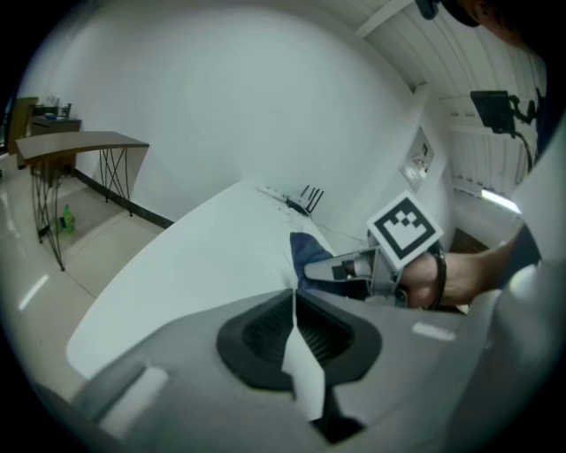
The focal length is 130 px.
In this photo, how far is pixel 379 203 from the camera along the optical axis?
1069mm

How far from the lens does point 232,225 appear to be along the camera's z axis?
384 millimetres

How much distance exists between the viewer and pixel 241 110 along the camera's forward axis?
77.3 centimetres

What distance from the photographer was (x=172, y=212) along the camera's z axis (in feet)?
3.31

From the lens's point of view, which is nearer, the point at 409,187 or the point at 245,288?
the point at 245,288

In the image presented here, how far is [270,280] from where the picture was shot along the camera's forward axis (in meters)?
0.27

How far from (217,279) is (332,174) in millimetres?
1162

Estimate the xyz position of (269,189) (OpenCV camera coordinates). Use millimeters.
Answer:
(-142, -284, 1014)

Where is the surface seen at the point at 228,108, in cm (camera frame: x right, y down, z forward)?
(-43.6, -87.2, 74.6)

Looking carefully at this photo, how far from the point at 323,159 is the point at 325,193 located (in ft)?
0.97

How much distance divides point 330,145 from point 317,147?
0.11 meters

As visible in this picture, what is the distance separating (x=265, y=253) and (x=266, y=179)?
83.6cm

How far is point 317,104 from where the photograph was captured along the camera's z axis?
0.83 m

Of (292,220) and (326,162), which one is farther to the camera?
(326,162)

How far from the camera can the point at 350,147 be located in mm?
1006

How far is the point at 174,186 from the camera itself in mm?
920

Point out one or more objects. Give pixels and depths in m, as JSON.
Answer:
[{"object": "cloth", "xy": [309, 253], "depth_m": 0.222}]

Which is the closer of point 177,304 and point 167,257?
point 177,304
